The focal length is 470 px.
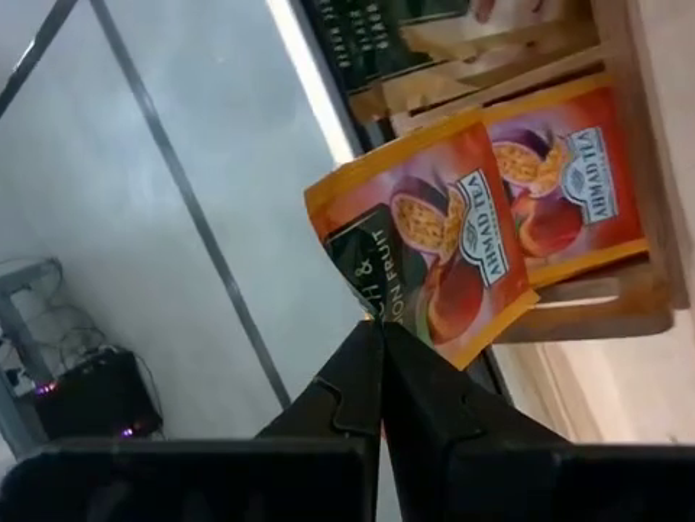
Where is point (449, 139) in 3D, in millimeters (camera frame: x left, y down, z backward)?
(-27, -32, -125)

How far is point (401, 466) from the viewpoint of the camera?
8.3 centimetres

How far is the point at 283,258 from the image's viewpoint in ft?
4.800

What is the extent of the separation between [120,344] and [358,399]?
7.803 feet

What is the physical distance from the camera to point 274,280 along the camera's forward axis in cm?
151.9

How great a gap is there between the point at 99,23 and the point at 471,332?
1.830 metres

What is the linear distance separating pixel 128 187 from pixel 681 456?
6.310 feet

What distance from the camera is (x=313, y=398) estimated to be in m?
0.068

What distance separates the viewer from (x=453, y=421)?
6.3cm

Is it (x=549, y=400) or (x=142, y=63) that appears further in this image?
(x=142, y=63)

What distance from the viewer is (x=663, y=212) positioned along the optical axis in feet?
0.497

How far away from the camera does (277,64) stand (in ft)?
4.035

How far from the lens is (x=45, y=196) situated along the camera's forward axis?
6.884 ft

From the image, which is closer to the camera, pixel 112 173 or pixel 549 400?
pixel 549 400

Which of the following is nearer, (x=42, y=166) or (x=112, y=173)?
(x=112, y=173)

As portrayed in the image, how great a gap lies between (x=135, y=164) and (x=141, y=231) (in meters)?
0.258

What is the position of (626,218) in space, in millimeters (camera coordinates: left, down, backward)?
(-95, -15, -160)

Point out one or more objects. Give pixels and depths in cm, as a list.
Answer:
- matching orange packet (561, 184): 15.9 cm
- orange tea packet (436, 238): 12.1 cm
